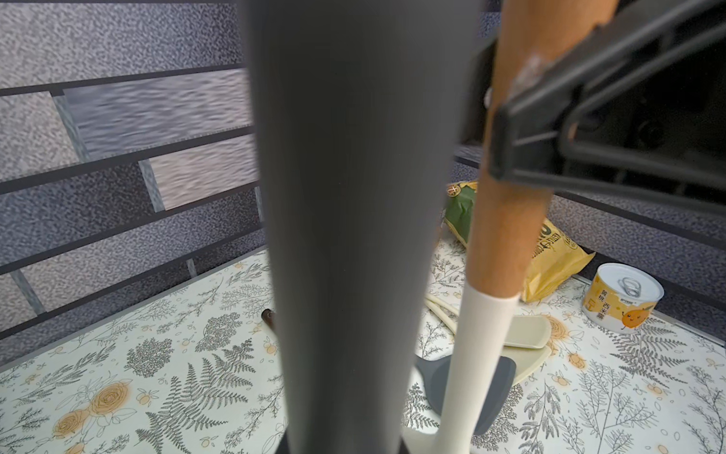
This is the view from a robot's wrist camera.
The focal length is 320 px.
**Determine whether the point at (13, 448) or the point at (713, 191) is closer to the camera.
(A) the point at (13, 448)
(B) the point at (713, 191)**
B

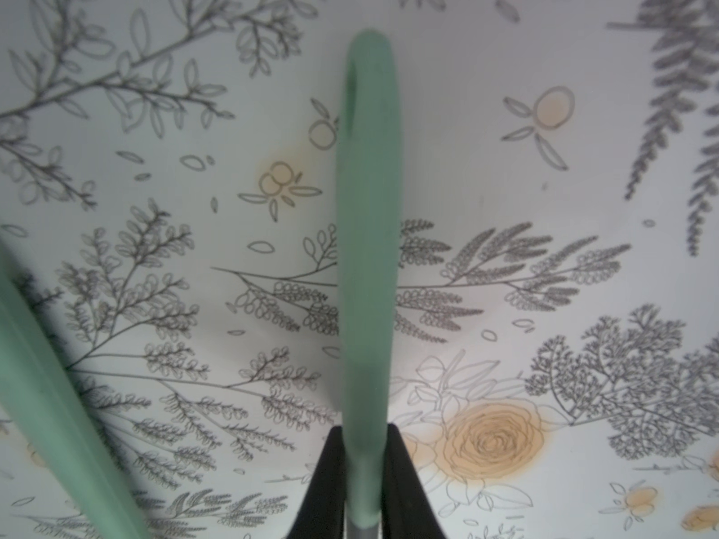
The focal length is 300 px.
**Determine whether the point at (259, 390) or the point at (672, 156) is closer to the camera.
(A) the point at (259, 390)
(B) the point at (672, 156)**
B

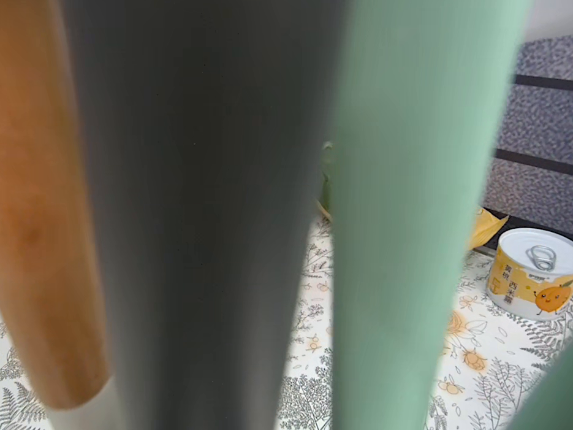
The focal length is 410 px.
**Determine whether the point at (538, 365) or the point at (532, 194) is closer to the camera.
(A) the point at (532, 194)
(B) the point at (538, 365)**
B

